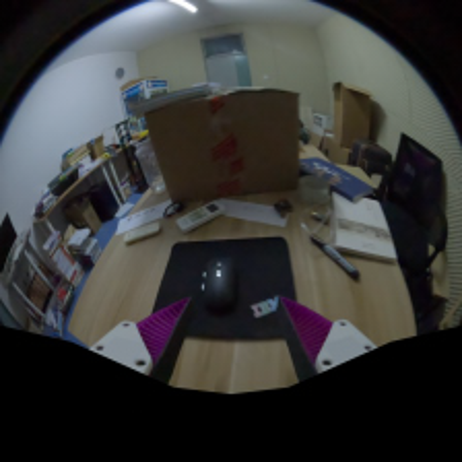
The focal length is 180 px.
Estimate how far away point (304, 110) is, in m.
2.499
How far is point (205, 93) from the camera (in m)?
0.357
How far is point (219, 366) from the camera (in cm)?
21.3
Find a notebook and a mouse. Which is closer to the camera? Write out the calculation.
Notebook: pixel (359, 227), depth ≈ 35.5 cm
Mouse: pixel (219, 277), depth ≈ 29.4 cm
Comparison: 29.4 < 35.5
Closer: mouse
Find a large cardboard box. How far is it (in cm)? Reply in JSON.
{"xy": [242, 141], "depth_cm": 43.1}
